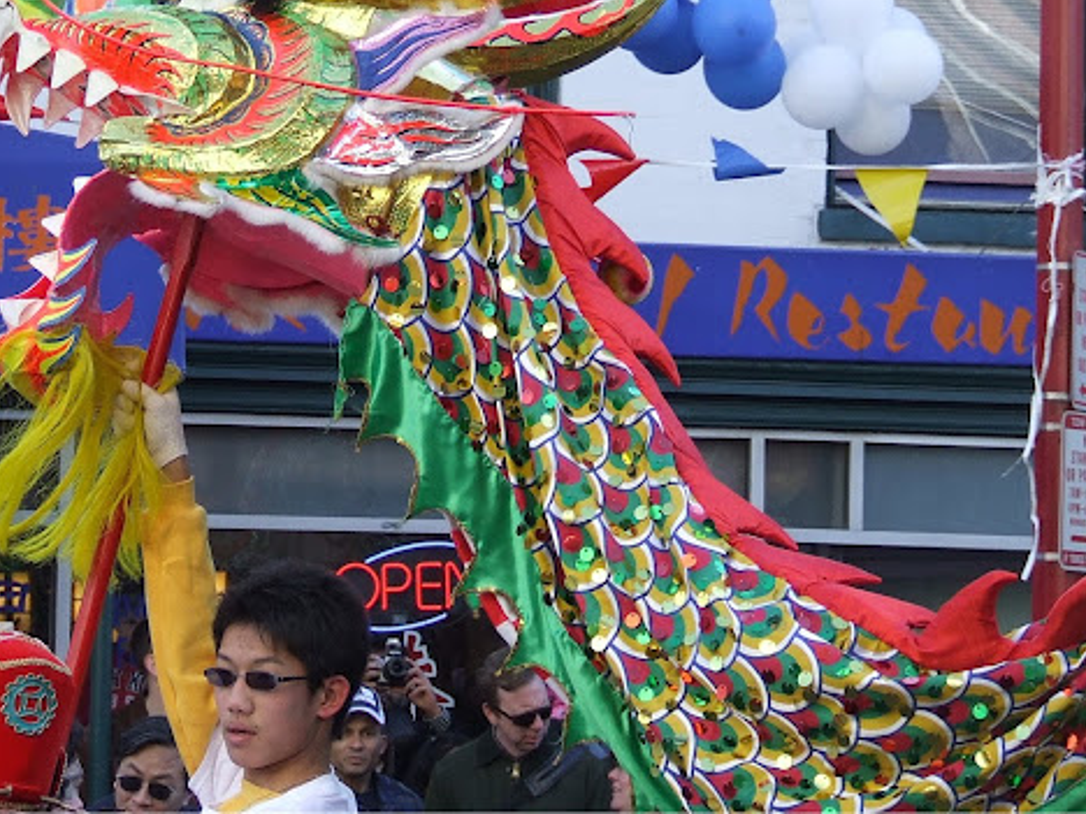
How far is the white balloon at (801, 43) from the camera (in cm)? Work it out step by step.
Opposite edges: (782, 49), (813, 27)
Real span ≈ 9.0 cm
Span in the image = √((813 - 782)² + (49 - 27)²) = 38 px
Focal length ≈ 5220 px
Depth = focal length × real span / span in the image = 5220 × 9.0 / 38 = 1236.3 cm
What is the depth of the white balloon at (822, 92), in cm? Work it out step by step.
Opposite edges: (822, 43), (822, 130)
Real span ≈ 20.1 cm
Span in the image = 130 - 43 = 87 px
Depth = focal length × real span / span in the image = 5220 × 20.1 / 87 = 1206.0 cm
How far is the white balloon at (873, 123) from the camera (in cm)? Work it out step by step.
Opposite edges: (835, 130), (909, 130)
Real span ≈ 17.3 cm
Span in the image = 909 - 835 = 74 px
Depth = focal length × real span / span in the image = 5220 × 17.3 / 74 = 1220.4 cm
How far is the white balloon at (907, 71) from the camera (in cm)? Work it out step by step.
Opposite edges: (861, 65), (943, 65)
Real span ≈ 19.0 cm
Span in the image = 943 - 861 = 82 px
Depth = focal length × real span / span in the image = 5220 × 19.0 / 82 = 1209.5 cm
